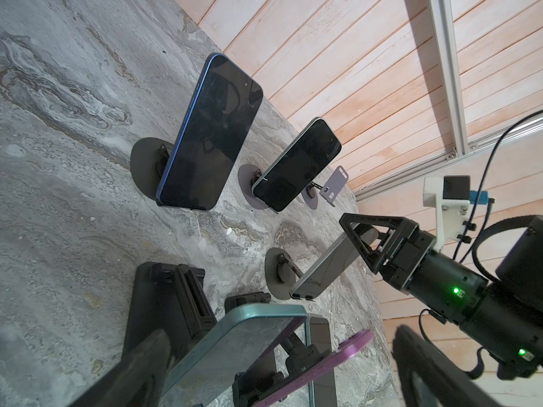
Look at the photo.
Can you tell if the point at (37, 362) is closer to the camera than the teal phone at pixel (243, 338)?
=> No
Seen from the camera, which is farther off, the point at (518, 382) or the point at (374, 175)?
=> It's the point at (374, 175).
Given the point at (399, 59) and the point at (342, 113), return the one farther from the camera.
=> The point at (342, 113) is more distant.
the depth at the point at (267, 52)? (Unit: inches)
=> Depth: 19.7 in.
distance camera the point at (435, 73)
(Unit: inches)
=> The depth is 21.5 in.
